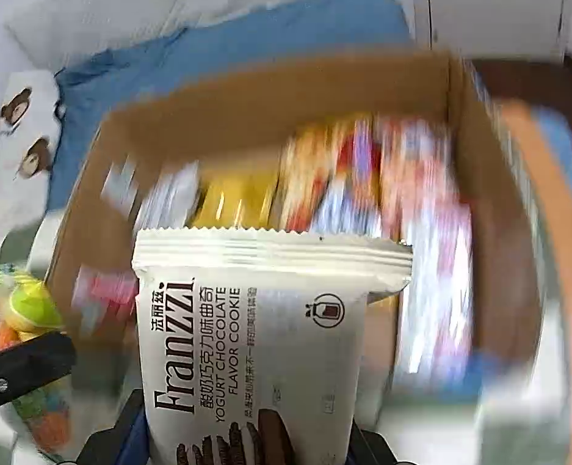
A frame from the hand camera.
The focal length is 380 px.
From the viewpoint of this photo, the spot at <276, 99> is 31.7 cm away.
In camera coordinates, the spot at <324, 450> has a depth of 8.4 cm.
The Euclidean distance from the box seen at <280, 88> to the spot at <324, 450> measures 28.4 cm.
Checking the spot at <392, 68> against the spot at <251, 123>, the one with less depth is the spot at <392, 68>.
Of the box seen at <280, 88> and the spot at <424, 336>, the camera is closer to the spot at <424, 336>.
